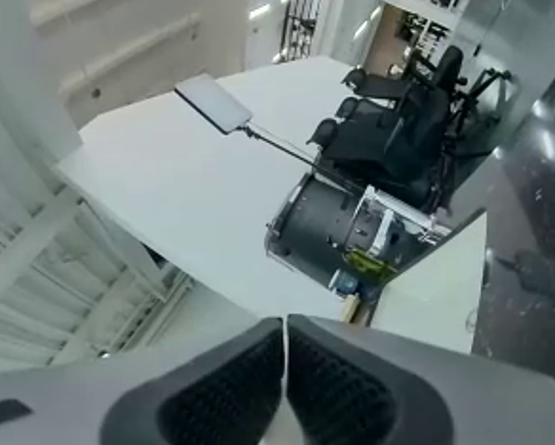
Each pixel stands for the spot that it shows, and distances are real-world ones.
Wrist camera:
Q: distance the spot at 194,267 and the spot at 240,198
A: 0.56 m
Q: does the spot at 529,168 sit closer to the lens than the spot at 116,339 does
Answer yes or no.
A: yes
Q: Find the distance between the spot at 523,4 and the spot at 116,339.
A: 6.12 m
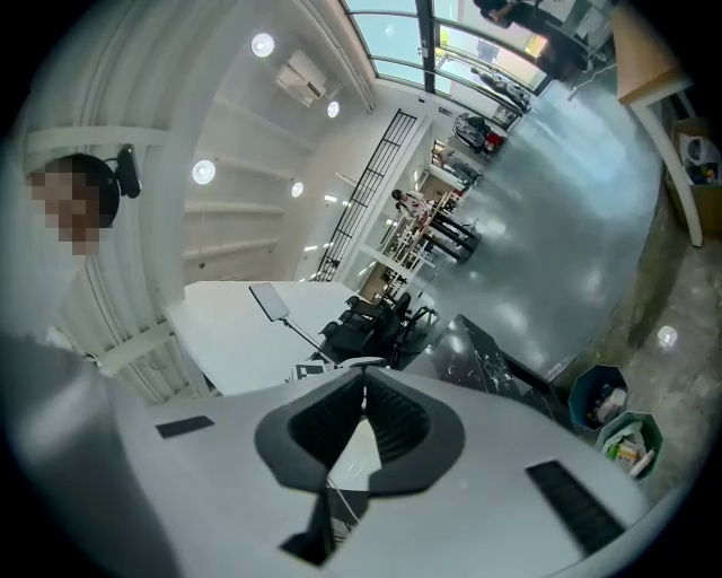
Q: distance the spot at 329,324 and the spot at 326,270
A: 4.79 m
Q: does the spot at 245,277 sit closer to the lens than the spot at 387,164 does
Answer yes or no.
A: no
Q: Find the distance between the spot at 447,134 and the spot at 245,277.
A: 8.99 m
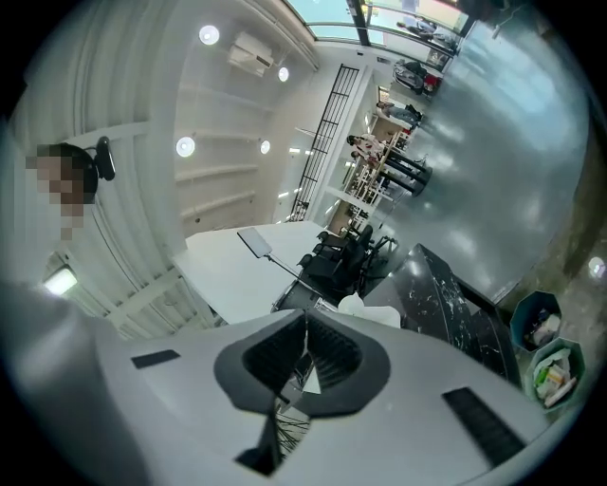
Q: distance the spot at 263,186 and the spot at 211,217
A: 2.82 m
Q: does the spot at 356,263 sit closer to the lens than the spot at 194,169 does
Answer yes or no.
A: yes
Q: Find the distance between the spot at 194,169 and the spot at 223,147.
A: 1.34 m
